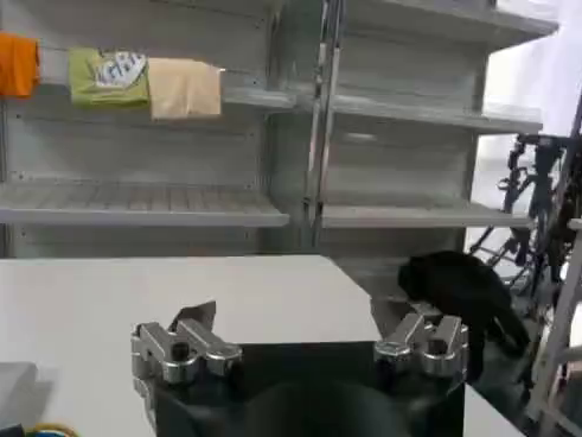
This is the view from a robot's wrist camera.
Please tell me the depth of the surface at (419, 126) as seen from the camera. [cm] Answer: Approximately 171.6 cm.
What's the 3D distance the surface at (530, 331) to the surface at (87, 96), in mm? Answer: I'd say 1630 mm.
